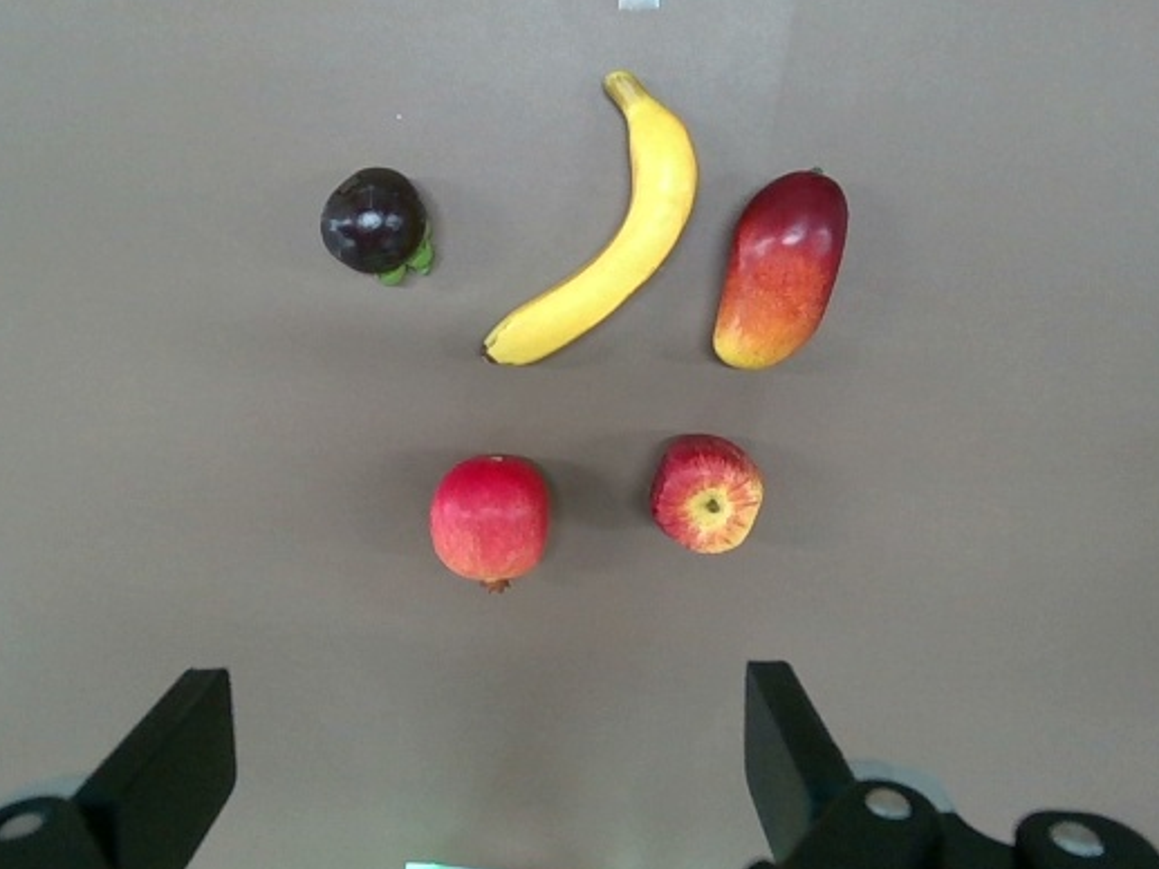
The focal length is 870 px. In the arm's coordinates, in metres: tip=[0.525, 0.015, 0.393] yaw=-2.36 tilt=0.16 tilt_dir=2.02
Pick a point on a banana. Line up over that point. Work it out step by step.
Banana: pixel (653, 222)
Going straight down, the gripper lands at: (564, 313)
Offset right in the picture: about 0.052 m
Offset up in the picture: about 0.053 m
Picture right, in the arm's axes = (cos(yaw), sin(yaw)) = (cos(-2.36), sin(-2.36)) = (-0.710, -0.704)
Picture up, in the arm's axes = (-sin(yaw), cos(yaw)) = (0.704, -0.710)
Move = offset right * picture right + offset up * picture up = 0.052 * (-0.710, -0.704) + 0.053 * (0.704, -0.710) = (0.000, -0.074) m
New position = tip + move = (0.525, 0.015) + (0.000, -0.074) = (0.525, -0.059) m
Length of the move = sqrt(0.000^2 + (-0.074)^2) = 0.074 m
Lined up already (within 0.02 m)? 0.074 >= 0.02, so no
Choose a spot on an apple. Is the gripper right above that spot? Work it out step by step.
Apple: pixel (709, 493)
Going straight down, the gripper lands at: (564, 313)
Offset right in the picture: about 0.085 m
Offset up in the picture: about -0.106 m
Picture right, in the arm's axes = (cos(yaw), sin(yaw)) = (cos(-2.36), sin(-2.36)) = (-0.710, -0.704)
Picture up, in the arm's axes = (-sin(yaw), cos(yaw)) = (0.704, -0.710)
Move = offset right * picture right + offset up * picture up = 0.085 * (-0.710, -0.704) + (-0.106) * (0.704, -0.710) = (-0.135, 0.015) m
New position = tip + move = (0.525, 0.015) + (-0.135, 0.015) = (0.390, 0.030) m
Length of the move = sqrt((-0.135)^2 + 0.015^2) = 0.136 m
Lined up (within 0.02 m)? 0.136 >= 0.02, so no
